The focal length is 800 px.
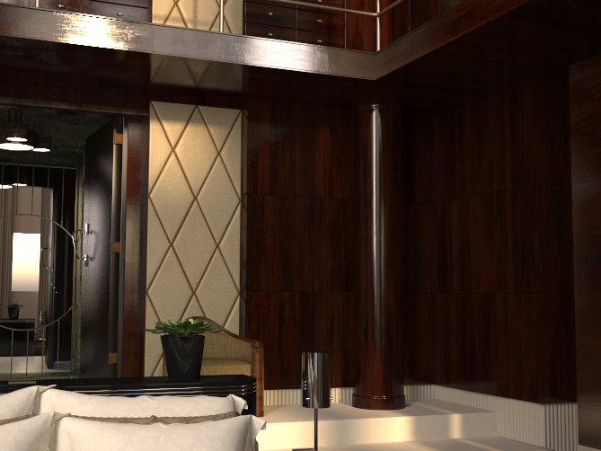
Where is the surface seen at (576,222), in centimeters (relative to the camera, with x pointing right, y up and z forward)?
(129, 1, 382)

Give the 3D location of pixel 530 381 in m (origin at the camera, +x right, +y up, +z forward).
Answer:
(1.28, -0.87, 4.53)

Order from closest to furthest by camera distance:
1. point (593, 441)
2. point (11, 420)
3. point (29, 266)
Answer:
1. point (11, 420)
2. point (593, 441)
3. point (29, 266)

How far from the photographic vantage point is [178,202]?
4878mm

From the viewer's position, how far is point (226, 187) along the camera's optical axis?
502 centimetres

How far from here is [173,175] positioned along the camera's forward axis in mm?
4881

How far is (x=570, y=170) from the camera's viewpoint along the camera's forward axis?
466 centimetres

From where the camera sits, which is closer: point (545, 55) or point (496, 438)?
point (545, 55)

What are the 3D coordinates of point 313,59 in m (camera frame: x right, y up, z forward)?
(0.07, 0.93, 4.51)

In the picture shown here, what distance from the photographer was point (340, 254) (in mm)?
5201

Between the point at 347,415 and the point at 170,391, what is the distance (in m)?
2.22

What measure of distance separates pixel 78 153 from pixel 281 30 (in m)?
2.10

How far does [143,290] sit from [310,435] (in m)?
1.35

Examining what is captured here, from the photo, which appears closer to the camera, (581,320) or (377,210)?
(581,320)

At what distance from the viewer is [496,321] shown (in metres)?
4.82

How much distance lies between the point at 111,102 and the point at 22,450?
3.46m

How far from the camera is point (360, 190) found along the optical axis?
16.4ft

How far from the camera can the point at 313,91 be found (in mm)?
4888

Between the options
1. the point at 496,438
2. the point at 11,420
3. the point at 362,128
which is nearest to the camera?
the point at 11,420

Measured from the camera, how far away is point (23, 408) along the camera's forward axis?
84.4 inches

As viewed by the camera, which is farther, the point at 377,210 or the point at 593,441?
the point at 377,210

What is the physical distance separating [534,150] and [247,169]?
1.70 metres

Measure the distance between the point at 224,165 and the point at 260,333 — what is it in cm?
108
